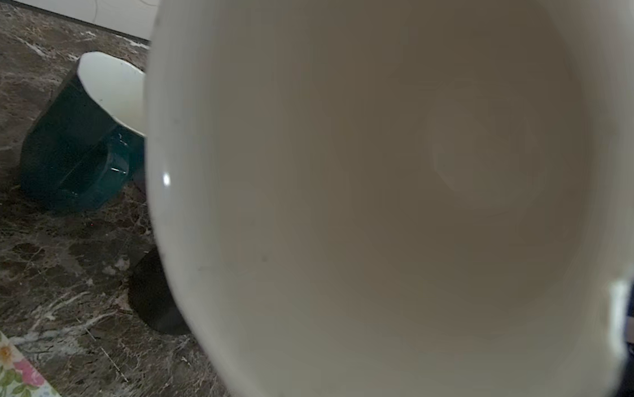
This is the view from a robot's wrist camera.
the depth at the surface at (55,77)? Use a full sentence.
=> Measured from the camera, the surface at (55,77) is 0.437 metres away.
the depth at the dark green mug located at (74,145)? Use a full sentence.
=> Measured from the camera, the dark green mug located at (74,145) is 0.298 metres away.
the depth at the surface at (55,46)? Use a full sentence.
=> Measured from the camera, the surface at (55,46) is 0.465 metres away.
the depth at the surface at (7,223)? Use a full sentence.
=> Measured from the camera, the surface at (7,223) is 0.314 metres away.
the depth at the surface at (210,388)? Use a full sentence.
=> Measured from the camera, the surface at (210,388) is 0.361 metres away.
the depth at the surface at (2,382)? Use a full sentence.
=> Measured from the camera, the surface at (2,382) is 0.255 metres away.
